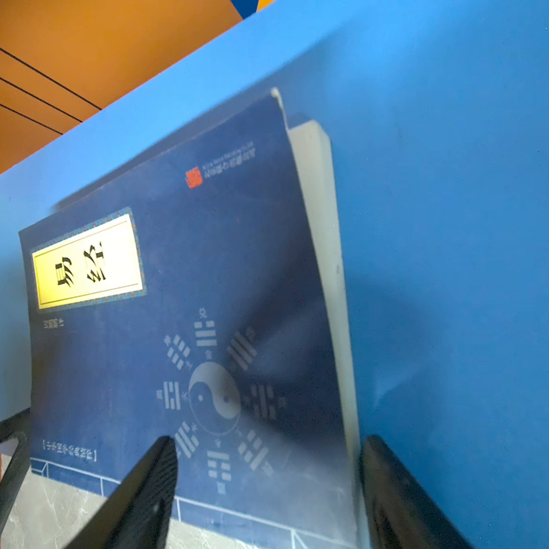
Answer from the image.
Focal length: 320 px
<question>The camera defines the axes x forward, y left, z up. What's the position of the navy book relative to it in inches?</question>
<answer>(4.7, 1.3, -0.6)</answer>
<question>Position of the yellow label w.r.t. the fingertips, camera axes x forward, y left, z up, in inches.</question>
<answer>(2.2, 3.3, 2.1)</answer>
